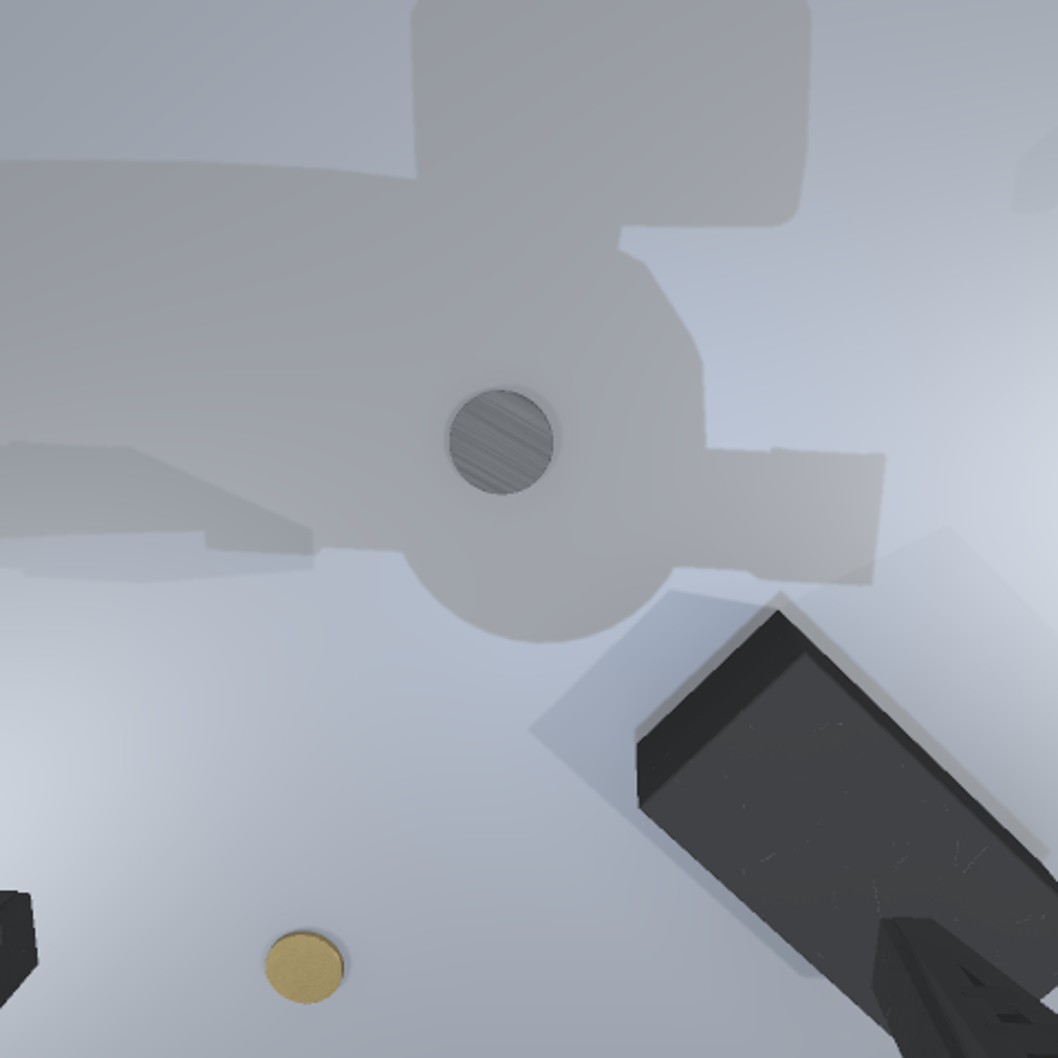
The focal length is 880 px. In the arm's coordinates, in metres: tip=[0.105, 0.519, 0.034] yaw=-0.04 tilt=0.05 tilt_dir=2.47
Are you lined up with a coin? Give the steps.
Coin: at (501, 441)
Going straight down, the gripper lands at: (548, 615)
Gap right in the image ≈ -0.012 m
Gap up in the image ≈ 0.041 m
Image right, in the arm's axes = (cos(yaw), sin(yaw)) = (cos(-0.04), sin(-0.04)) = (0.999, -0.040)
Image up, in the arm's axes = (-sin(yaw), cos(yaw)) = (0.040, 0.999)
Move = gap right × image right + gap up × image up = -0.012 × (0.999, -0.040) + 0.041 × (0.040, 0.999) = (-0.010, 0.041) m
New position = tip + move = (0.105, 0.519) + (-0.010, 0.041) = (0.095, 0.560) m
Length of the move = √((-0.010)² + 0.041²) = 0.042 m
Lined up (within 0.02 m)? 0.042 ≥ 0.02, so no
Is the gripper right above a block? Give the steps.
Block: at (845, 823)
Going straight down, the gripper lands at: (548, 615)
Gap right in the image ≈ 0.064 m
Gap up in the image ≈ -0.031 m
Image right, in the arm's axes = (cos(yaw), sin(yaw)) = (cos(-0.04), sin(-0.04)) = (0.999, -0.040)
Image up, in the arm's axes = (-sin(yaw), cos(yaw)) = (0.040, 0.999)
Move = gap right × image right + gap up × image up = 0.064 × (0.999, -0.040) + (-0.031) × (0.040, 0.999) = (0.063, -0.034) m
New position = tip + move = (0.105, 0.519) + (0.063, -0.034) = (0.168, 0.485) m
Length of the move = √(0.063² + (-0.034)²) = 0.072 m
Lined up (within 0.02 m)? 0.072 ≥ 0.02, so no
